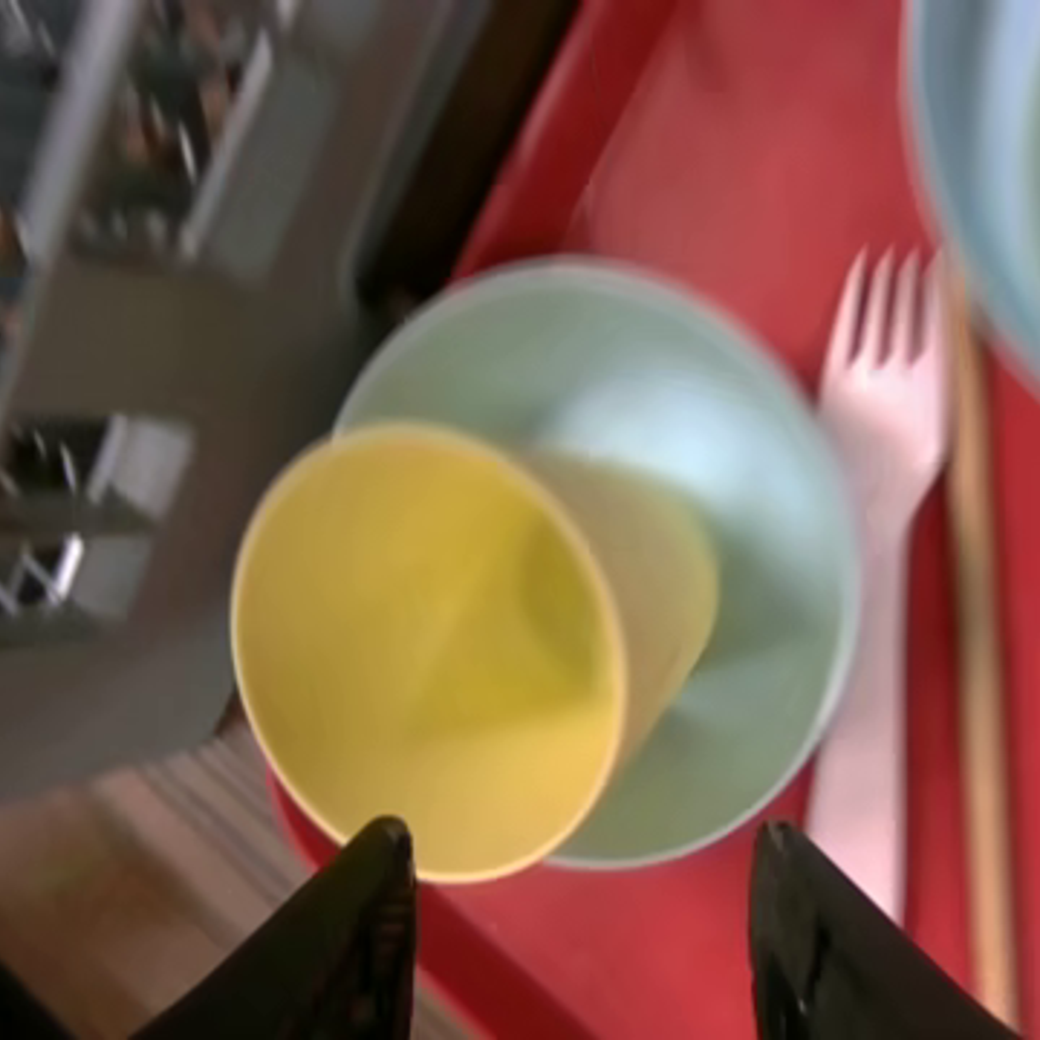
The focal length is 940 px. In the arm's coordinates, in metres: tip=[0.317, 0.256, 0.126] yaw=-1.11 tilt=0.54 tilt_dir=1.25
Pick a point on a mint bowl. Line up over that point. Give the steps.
Mint bowl: pixel (749, 582)
Going straight down, the gripper lands at: (805, 644)
Error right in the picture ≈ -0.013 m
Error up in the picture ≈ 0.013 m
Picture right, in the arm's axes = (cos(yaw), sin(yaw)) = (cos(-1.11), sin(-1.11)) = (0.445, -0.896)
Picture up, in the arm's axes = (-sin(yaw), cos(yaw)) = (0.896, 0.445)
Move = error right × picture right + error up × picture up = -0.013 × (0.445, -0.896) + 0.013 × (0.896, 0.445) = (0.006, 0.017) m
Goal = tip + move = (0.317, 0.256) + (0.006, 0.017) = (0.323, 0.273) m
Distance to move = √(0.006² + 0.017²) = 0.018 m
Lined up before moving (within 0.02 m)? 0.018 < 0.02, so yes
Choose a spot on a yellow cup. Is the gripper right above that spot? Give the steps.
Yellow cup: pixel (431, 642)
Going straight down, the gripper lands at: (805, 644)
Error right in the picture ≈ -0.069 m
Error up in the picture ≈ 0.003 m
Picture right, in the arm's axes = (cos(yaw), sin(yaw)) = (cos(-1.11), sin(-1.11)) = (0.445, -0.896)
Picture up, in the arm's axes = (-sin(yaw), cos(yaw)) = (0.896, 0.445)
Move = error right × picture right + error up × picture up = -0.069 × (0.445, -0.896) + 0.003 × (0.896, 0.445) = (-0.028, 0.063) m
Goal = tip + move = (0.317, 0.256) + (-0.028, 0.063) = (0.289, 0.319) m
Distance to move = √((-0.028)² + 0.063²) = 0.069 m
Lined up (within 0.02 m)? 0.069 ≥ 0.02, so no
